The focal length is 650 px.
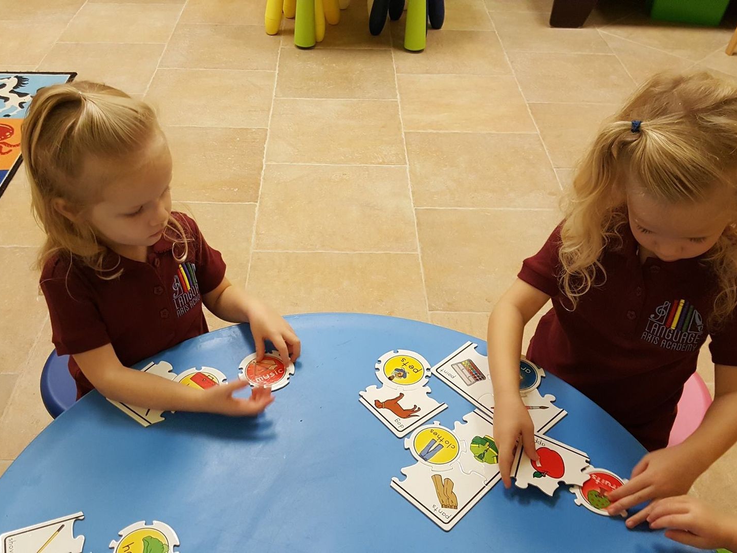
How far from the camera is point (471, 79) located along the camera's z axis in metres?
3.40

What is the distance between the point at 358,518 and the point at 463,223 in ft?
5.66

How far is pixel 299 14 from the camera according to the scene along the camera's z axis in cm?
348

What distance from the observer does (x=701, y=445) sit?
100cm

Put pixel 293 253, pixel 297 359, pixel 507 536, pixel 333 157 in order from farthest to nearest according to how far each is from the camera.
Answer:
pixel 333 157, pixel 293 253, pixel 297 359, pixel 507 536

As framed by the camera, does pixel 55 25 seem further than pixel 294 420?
Yes

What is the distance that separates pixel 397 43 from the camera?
12.2 ft

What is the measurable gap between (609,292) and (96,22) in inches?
142

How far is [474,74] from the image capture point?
344 centimetres

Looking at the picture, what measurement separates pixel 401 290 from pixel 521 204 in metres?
0.71

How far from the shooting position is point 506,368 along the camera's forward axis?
3.45ft

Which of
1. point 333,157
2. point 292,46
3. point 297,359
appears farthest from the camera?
point 292,46

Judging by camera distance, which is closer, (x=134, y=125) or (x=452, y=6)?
(x=134, y=125)

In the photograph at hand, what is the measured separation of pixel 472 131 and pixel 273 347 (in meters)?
2.14

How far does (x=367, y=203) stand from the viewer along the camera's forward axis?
255cm

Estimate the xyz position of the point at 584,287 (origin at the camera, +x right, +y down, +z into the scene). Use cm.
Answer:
(37, 2, 114)

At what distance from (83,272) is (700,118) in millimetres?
947

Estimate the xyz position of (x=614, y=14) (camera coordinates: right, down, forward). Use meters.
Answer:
(1.57, -1.67, 4.19)

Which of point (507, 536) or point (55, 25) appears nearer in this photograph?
point (507, 536)

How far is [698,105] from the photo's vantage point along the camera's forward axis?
923 millimetres

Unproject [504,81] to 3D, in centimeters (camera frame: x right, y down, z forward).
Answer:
(70, -101, 339)

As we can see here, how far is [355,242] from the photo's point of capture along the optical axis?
2.37m

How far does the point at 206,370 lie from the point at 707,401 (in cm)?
106
